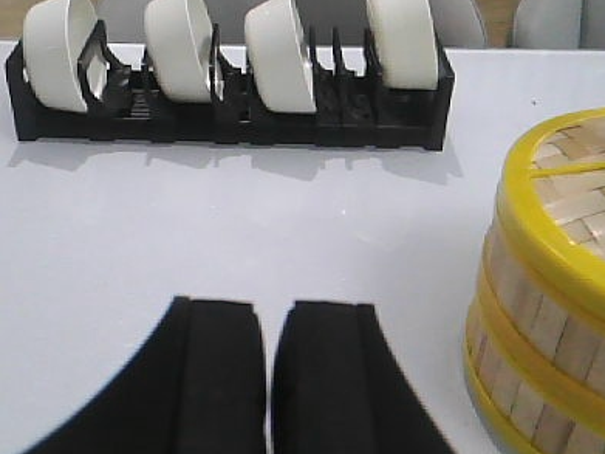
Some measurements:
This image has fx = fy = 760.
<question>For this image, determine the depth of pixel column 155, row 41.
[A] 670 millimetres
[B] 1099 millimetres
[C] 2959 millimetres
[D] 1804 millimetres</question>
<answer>A</answer>
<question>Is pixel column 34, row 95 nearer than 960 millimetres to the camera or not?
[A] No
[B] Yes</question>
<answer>B</answer>
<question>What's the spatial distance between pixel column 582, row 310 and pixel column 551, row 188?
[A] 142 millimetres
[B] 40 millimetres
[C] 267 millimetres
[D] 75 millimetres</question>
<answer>D</answer>
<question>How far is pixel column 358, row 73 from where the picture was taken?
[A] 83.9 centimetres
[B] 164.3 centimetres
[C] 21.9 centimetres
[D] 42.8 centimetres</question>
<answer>A</answer>
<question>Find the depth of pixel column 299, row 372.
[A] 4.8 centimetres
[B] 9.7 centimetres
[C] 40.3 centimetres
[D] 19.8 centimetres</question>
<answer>B</answer>
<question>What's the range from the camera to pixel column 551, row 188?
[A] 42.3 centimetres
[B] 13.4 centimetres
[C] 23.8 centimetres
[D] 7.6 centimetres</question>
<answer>A</answer>
